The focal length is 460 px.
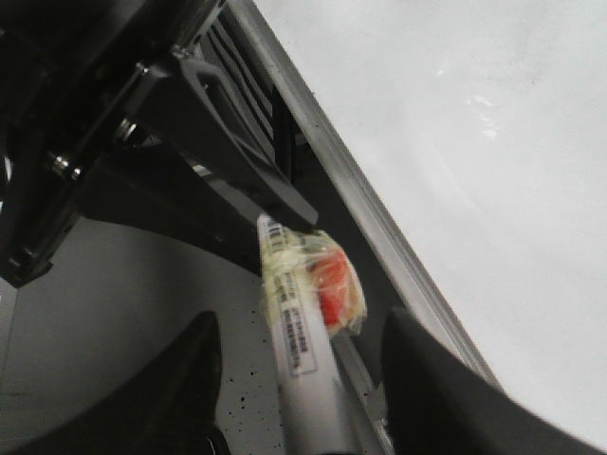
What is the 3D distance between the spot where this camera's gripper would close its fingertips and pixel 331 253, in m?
0.03

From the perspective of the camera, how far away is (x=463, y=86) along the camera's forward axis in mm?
246

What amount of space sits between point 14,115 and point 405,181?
7.41 inches

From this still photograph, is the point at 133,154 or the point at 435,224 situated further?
the point at 435,224

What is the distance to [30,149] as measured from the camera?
0.14 meters

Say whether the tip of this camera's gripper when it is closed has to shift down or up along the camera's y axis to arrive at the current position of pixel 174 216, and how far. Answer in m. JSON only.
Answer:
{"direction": "up", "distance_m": 0.032}

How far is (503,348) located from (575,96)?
0.388ft

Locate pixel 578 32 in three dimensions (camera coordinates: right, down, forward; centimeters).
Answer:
(12.3, -8.4, 21.3)

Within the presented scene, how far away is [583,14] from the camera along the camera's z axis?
0.21 metres

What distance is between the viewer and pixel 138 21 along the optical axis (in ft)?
0.44

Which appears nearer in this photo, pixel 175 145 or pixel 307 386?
pixel 307 386

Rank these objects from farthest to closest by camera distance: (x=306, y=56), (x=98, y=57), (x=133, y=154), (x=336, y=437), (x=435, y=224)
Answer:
(x=306, y=56), (x=435, y=224), (x=133, y=154), (x=98, y=57), (x=336, y=437)

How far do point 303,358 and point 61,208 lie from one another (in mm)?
107

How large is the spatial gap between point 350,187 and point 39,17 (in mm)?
191

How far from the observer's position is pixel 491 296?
0.22 m

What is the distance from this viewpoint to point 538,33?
225mm

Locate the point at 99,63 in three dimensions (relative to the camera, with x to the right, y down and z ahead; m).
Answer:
(-0.058, -0.043, 0.131)

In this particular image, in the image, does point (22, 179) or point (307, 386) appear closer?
point (307, 386)

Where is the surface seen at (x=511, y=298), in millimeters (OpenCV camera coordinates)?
(94, 37, 215)

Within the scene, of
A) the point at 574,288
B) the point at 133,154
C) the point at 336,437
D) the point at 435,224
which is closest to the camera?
the point at 336,437

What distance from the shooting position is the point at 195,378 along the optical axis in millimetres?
88

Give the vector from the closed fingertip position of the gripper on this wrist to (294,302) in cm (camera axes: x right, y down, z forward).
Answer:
(-0.4, -1.0, 0.1)

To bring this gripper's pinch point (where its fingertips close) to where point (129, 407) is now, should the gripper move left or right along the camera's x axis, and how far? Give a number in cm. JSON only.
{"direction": "left", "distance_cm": 2.8}

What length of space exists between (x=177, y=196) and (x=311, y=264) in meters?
0.05

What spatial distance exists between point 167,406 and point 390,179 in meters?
0.21

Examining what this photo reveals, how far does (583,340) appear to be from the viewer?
0.19 metres

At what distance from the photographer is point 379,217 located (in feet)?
0.88
